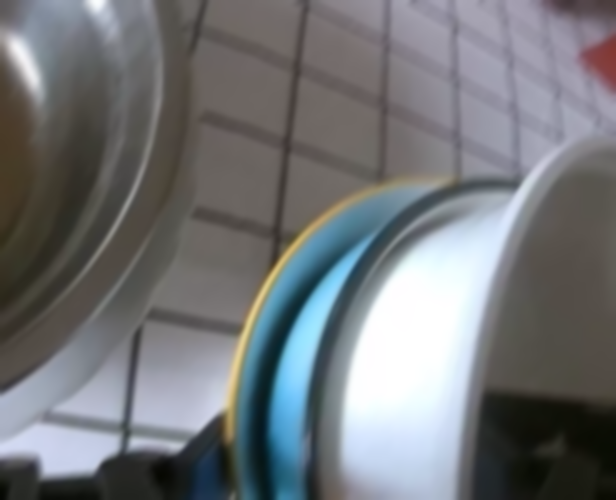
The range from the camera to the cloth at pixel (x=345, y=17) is 26.9 cm.
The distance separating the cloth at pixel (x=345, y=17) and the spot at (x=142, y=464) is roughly 23.3 cm.
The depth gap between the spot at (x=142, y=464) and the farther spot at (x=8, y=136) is 7.7 cm.
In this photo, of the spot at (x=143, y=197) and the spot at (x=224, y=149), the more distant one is the spot at (x=224, y=149).
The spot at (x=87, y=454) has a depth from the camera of 17.0 cm.
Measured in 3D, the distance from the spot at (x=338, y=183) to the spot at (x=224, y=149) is 5.1 cm.
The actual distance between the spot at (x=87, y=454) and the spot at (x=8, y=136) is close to 10.3 cm.
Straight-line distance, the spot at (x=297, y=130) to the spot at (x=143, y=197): 11.6 cm.
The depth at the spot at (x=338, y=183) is 24.7 cm.
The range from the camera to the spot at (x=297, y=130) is 24.1 cm.
